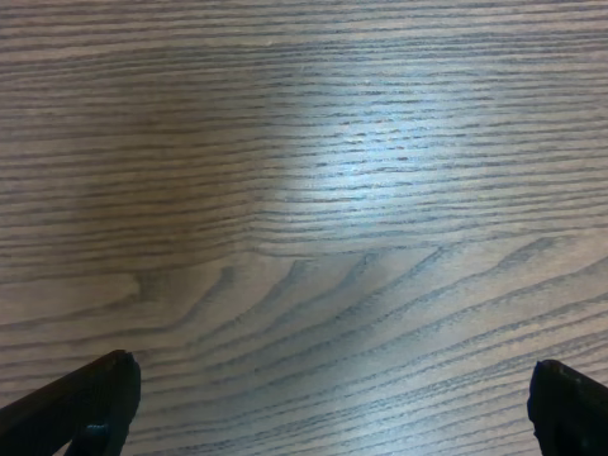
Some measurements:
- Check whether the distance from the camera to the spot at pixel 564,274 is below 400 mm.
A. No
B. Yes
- B
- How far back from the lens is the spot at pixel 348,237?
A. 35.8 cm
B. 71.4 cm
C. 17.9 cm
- C
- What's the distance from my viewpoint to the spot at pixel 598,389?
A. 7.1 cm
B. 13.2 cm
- A
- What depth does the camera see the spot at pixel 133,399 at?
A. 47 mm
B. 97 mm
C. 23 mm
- B
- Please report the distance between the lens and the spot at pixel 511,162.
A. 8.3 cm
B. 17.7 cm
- B
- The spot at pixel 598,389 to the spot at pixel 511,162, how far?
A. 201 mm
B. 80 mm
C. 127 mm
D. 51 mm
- C
